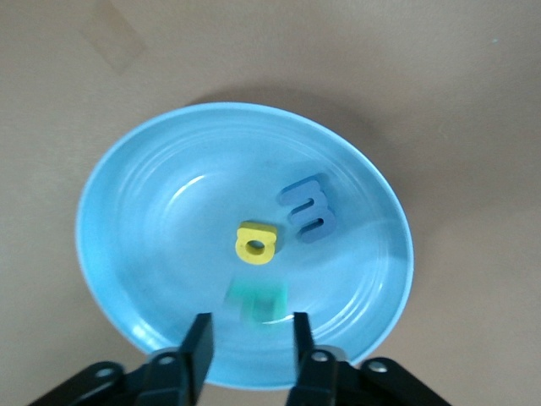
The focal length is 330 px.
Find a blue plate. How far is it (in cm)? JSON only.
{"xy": [167, 198], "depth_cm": 19.9}
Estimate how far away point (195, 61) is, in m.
0.170
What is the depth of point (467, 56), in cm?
15.7
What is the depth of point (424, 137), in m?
0.174
